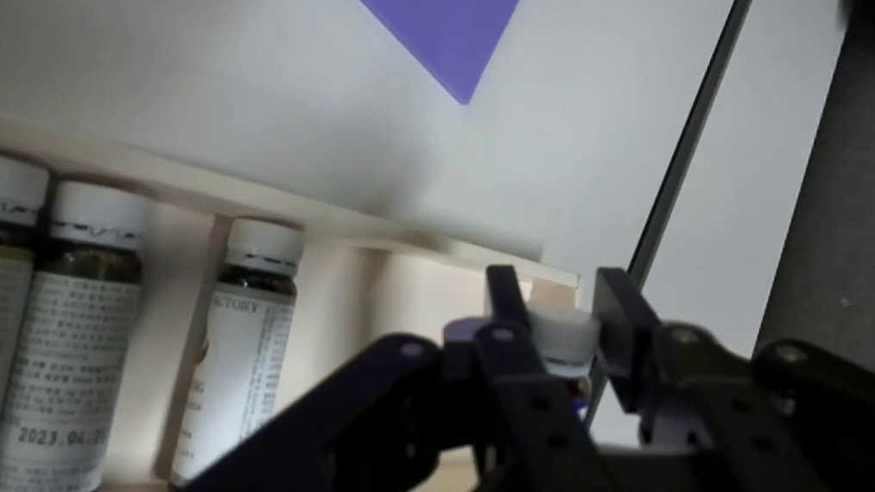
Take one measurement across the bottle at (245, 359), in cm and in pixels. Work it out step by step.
Real size ≈ 2.2 cm
Edges: (202, 349), (281, 368)
Size in pixels = √((281 - 202)² + (368 - 349)²) = 81 px
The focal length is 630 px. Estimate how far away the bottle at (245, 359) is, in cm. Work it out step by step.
Depth = focal length · real size / size in pixels = 630 · 2.2 / 81 = 17.1 cm
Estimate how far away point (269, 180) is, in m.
0.205
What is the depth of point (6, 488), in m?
0.142
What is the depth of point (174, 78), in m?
0.185
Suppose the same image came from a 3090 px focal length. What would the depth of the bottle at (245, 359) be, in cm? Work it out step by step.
Depth = focal length · real size / size in pixels = 3090 · 2.2 / 81 = 83.9 cm
